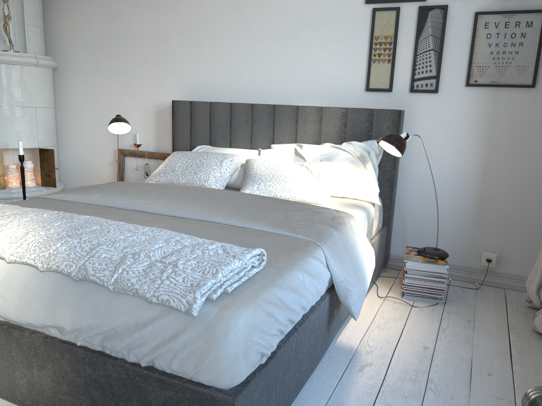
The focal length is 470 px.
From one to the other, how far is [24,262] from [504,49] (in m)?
2.66

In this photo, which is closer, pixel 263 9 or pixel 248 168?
pixel 248 168

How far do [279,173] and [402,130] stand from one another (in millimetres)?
893

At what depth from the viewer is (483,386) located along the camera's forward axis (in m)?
1.85

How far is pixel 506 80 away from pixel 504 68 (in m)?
0.06

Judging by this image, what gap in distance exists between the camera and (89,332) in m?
1.33

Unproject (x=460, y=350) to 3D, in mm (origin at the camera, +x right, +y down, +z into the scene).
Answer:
(854, 626, 2117)

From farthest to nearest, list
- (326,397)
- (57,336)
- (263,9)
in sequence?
(263,9) → (326,397) → (57,336)

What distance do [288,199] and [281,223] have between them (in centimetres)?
61

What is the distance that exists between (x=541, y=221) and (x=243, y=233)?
6.39ft

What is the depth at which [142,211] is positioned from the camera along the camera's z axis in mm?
2153

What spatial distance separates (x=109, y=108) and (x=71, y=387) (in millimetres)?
2976

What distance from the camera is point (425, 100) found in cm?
291

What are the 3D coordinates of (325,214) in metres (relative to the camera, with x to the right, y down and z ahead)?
(0.25, 0.01, 2.20)

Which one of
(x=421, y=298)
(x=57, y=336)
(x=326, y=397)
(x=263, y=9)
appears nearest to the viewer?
(x=57, y=336)

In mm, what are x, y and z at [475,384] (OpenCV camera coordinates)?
(809, 686, 1860)

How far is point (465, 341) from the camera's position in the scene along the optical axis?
2203mm

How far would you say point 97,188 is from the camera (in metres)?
2.39

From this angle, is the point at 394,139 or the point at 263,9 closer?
the point at 394,139

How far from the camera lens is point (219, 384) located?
1.22 metres

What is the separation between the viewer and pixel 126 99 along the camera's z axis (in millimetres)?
3854

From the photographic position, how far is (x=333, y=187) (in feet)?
8.95

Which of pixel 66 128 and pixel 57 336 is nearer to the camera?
pixel 57 336
